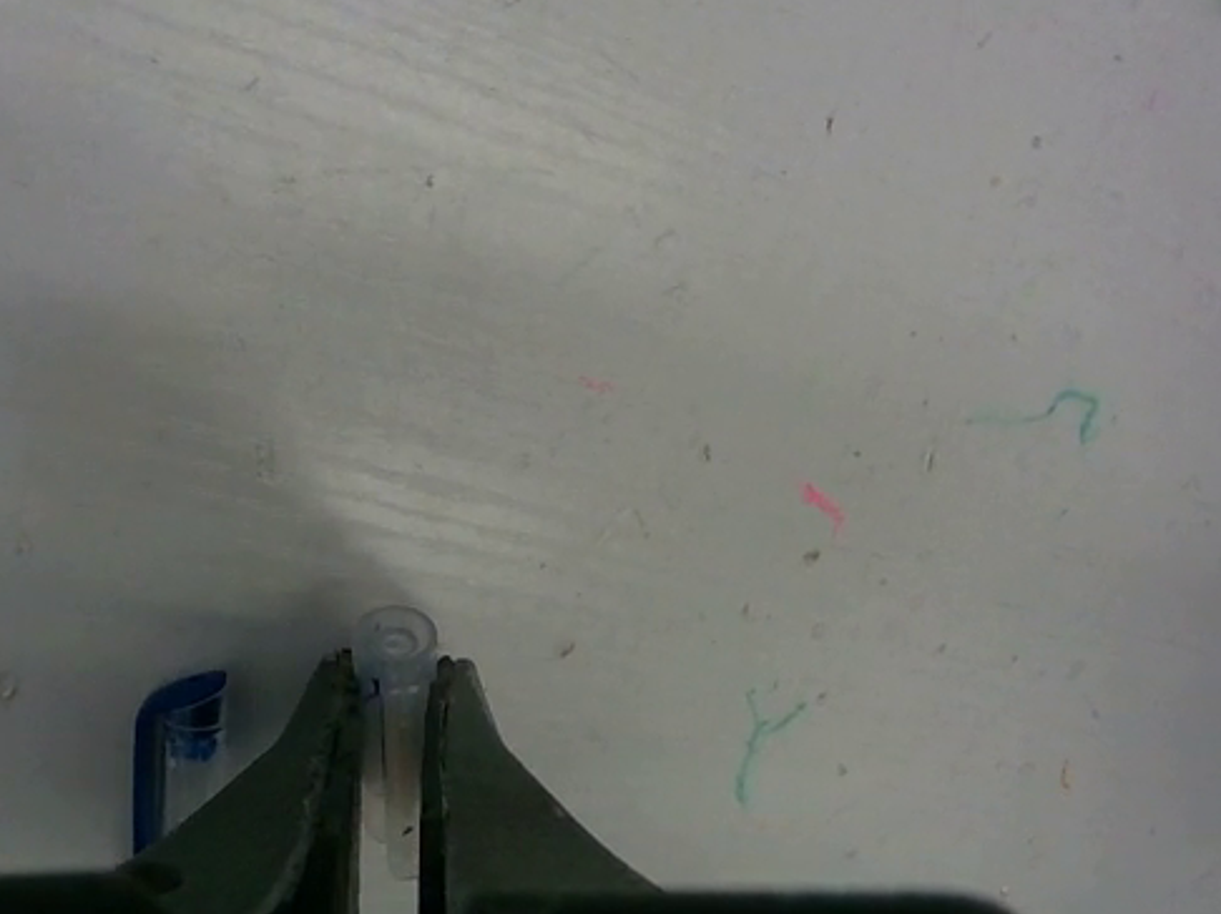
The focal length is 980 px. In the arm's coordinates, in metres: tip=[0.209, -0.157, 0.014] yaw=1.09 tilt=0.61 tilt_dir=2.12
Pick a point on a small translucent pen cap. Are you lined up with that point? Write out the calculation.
Small translucent pen cap: at (393, 644)
Where the gripper would land, going straight down: (405, 661)
Offset right in the image ≈ -0.003 m
Offset up in the image ≈ 0.006 m
Image right, in the arm's axes = (cos(yaw), sin(yaw)) = (cos(1.09), sin(1.09)) = (0.462, 0.887)
Image up, in the arm's axes = (-sin(yaw), cos(yaw)) = (-0.887, 0.462)
Move = offset right · image right + offset up · image up = -0.003 · (0.462, 0.887) + 0.006 · (-0.887, 0.462) = (-0.007, 0.000) m
New position = tip + move = (0.209, -0.157) + (-0.007, 0.000) = (0.202, -0.157) m
Length of the move = √((-0.007)² + 0.000²) = 0.007 m
Lined up (within 0.02 m)? 0.007 < 0.02, so yes
